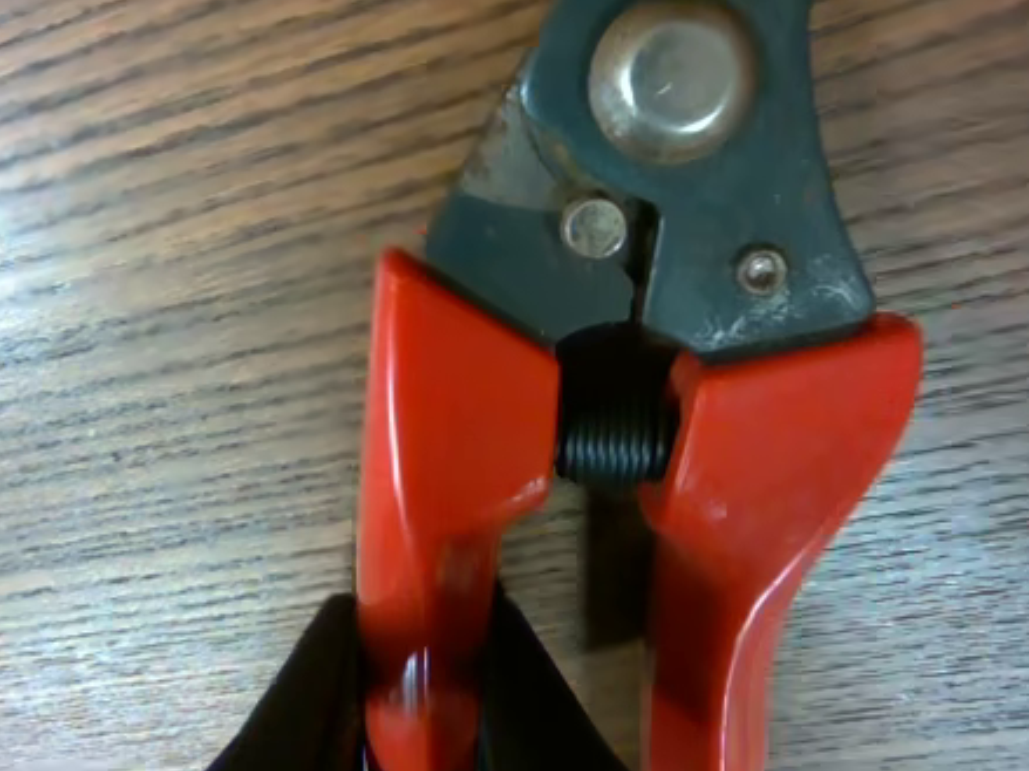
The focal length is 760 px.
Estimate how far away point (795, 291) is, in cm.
7.1
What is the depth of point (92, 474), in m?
0.094
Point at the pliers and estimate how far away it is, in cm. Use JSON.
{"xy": [638, 345], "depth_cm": 7.8}
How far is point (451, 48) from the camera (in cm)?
7.6
